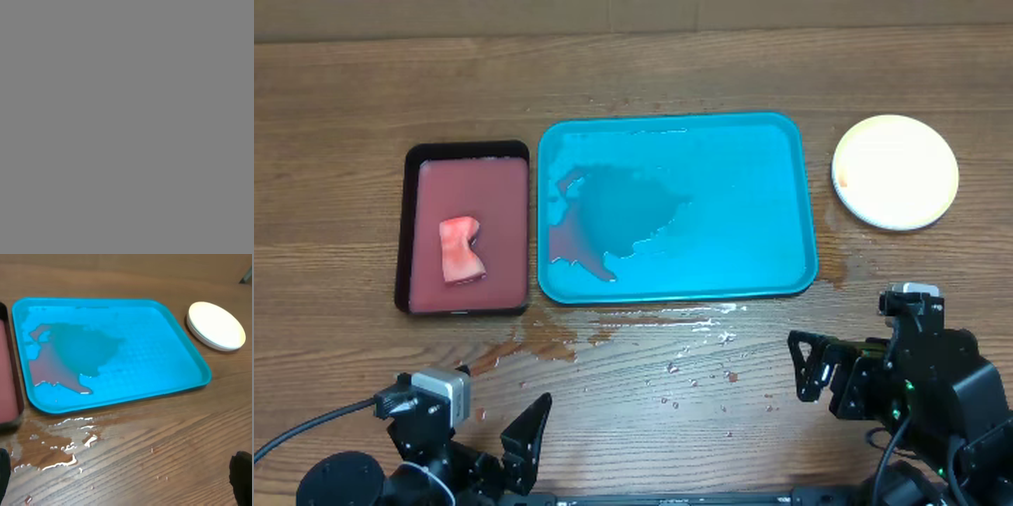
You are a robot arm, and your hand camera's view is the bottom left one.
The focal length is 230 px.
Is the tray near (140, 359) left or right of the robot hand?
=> The tray near (140, 359) lies to the gripper's right.
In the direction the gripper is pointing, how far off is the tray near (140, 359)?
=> In the pointing direction, the distance still to close between the jaws and the tray near (140, 359) is 41.6 cm.
